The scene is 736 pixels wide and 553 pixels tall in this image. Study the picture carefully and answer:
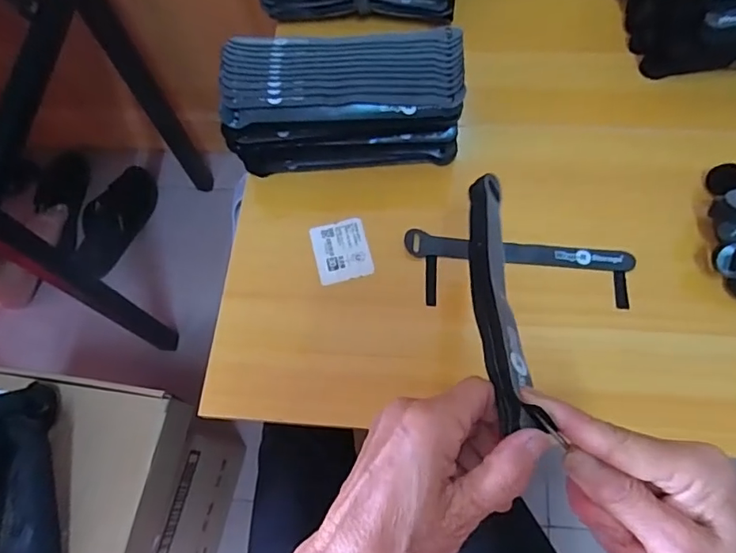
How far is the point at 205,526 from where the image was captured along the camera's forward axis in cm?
76.4

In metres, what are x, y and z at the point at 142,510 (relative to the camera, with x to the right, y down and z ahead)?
(-0.237, 0.246, 0.536)

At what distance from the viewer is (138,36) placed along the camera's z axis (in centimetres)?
84.2

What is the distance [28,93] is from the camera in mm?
580

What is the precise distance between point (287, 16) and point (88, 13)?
31.4 cm

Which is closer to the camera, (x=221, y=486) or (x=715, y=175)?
(x=715, y=175)

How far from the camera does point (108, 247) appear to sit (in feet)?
3.384

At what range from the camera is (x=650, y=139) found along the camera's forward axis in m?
0.489

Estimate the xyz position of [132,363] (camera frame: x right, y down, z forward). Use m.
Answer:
(-0.460, 0.169, 0.995)

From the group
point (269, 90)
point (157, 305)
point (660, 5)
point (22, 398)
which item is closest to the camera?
point (269, 90)

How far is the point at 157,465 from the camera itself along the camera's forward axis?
0.552 m

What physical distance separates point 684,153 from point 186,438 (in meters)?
0.614

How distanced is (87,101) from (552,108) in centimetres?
85.3

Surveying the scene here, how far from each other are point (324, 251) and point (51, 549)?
0.395m

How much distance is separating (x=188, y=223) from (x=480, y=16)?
2.236 ft

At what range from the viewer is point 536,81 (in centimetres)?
70.2

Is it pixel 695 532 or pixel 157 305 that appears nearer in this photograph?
pixel 695 532

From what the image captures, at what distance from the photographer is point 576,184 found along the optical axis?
52.5 cm

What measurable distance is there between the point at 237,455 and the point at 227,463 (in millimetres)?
28

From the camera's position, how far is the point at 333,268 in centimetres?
45.7

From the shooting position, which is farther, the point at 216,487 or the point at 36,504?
the point at 216,487

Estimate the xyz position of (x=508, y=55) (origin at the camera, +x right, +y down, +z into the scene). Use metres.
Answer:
(0.194, -0.305, 0.705)

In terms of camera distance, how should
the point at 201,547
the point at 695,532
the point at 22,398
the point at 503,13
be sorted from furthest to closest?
the point at 201,547 → the point at 503,13 → the point at 22,398 → the point at 695,532
